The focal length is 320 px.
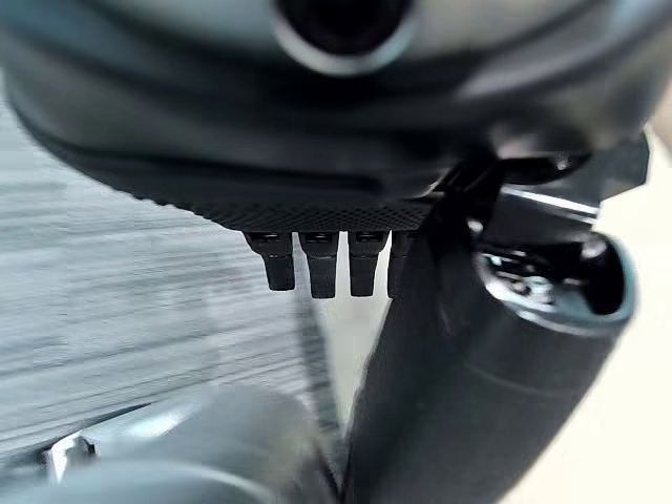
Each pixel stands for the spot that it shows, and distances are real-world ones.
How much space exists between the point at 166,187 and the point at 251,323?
2.081 ft

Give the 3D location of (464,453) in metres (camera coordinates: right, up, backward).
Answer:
(0.024, -0.040, -0.068)

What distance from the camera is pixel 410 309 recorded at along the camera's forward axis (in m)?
0.07

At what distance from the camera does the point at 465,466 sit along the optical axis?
6.9 cm

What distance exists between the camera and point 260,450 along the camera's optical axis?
0.556 feet

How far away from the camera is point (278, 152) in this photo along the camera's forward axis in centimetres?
5.6

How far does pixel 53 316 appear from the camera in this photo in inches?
22.17

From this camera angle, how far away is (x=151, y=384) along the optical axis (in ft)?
1.92

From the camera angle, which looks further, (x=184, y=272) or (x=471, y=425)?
(x=184, y=272)

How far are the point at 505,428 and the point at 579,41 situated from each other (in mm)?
66

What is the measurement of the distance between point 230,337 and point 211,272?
139 millimetres

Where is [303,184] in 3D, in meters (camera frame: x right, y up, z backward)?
(-0.010, 0.016, -0.065)

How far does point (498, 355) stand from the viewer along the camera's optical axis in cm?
5.7

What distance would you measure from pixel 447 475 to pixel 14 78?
10.6 centimetres

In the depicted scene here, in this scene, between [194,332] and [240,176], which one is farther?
[194,332]

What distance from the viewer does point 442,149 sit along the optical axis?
55 millimetres

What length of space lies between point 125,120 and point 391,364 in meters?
0.07

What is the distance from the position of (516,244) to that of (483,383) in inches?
1.08

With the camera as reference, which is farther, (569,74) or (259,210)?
(259,210)

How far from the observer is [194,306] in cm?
63.6

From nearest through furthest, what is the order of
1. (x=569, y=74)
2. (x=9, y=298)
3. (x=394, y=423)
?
(x=569, y=74), (x=394, y=423), (x=9, y=298)

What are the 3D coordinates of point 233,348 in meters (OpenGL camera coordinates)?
(-0.237, -0.169, -0.640)

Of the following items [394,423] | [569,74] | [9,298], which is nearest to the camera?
[569,74]
